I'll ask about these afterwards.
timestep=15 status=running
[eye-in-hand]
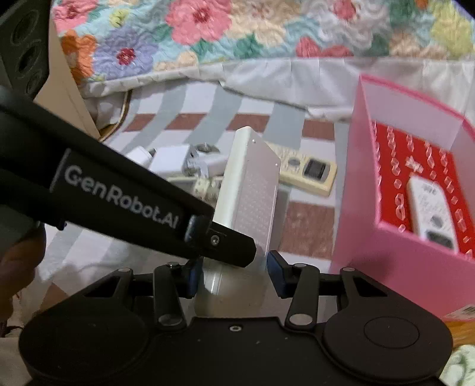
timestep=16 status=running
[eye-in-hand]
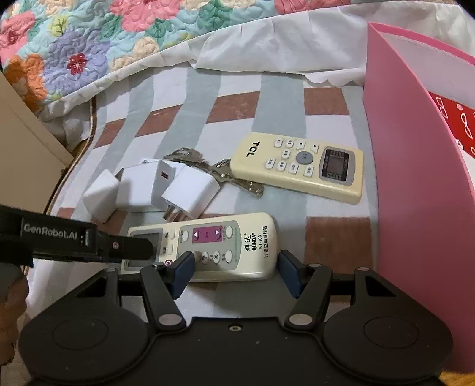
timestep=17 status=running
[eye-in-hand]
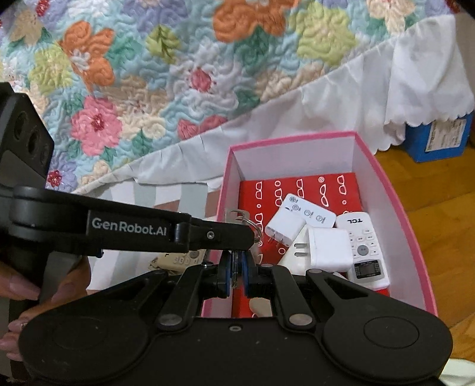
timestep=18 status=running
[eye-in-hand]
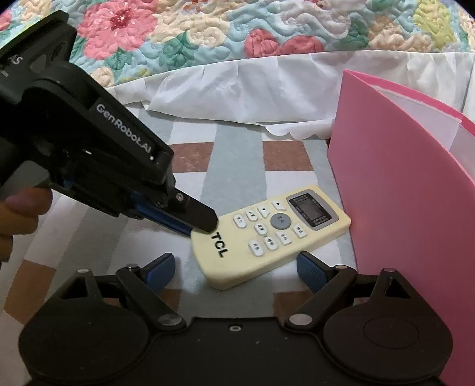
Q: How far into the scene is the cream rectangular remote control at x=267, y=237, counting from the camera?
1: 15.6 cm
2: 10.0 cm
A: 1
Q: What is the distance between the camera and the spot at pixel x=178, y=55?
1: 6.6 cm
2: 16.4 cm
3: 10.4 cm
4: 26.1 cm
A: 4
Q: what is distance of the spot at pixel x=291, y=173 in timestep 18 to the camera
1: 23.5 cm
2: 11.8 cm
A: 1
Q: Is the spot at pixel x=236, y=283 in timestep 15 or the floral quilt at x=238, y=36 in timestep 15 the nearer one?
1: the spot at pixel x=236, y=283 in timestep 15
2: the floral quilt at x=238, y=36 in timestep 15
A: 1
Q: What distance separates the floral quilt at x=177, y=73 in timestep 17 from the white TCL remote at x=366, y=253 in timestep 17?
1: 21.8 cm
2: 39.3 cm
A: 2
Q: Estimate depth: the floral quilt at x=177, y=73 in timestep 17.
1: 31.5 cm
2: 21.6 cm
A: 1
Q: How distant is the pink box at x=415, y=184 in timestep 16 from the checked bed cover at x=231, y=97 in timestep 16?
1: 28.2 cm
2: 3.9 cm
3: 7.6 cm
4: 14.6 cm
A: 1
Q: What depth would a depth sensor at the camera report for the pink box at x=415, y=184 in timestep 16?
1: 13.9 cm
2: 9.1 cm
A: 2
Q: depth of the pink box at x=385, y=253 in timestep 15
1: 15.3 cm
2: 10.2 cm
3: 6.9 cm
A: 2
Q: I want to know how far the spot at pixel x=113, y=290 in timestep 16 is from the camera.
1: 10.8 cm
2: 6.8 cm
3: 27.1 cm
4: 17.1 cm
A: 2
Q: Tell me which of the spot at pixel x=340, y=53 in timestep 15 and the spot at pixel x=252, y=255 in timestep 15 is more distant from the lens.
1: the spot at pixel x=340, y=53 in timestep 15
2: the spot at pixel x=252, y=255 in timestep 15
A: 1
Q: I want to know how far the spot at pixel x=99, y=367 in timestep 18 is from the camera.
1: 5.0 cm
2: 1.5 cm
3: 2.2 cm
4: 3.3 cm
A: 4
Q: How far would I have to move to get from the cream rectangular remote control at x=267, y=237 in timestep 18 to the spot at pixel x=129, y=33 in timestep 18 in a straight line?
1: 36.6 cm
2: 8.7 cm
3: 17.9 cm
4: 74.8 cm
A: 1
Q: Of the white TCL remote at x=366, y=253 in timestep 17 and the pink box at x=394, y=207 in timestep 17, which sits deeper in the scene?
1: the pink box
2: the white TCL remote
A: 2
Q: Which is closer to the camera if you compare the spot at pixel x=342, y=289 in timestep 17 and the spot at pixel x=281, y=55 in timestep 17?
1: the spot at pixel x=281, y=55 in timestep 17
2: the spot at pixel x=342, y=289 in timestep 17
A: 2
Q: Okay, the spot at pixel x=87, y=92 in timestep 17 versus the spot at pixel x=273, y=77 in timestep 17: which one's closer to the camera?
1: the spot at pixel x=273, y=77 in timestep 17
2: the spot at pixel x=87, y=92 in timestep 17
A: 1
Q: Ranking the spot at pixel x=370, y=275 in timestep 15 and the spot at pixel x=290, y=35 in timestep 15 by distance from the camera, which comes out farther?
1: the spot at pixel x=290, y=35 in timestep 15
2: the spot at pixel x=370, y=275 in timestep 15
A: 1
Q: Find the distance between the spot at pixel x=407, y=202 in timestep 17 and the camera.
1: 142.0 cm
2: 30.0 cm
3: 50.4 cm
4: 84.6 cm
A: 2
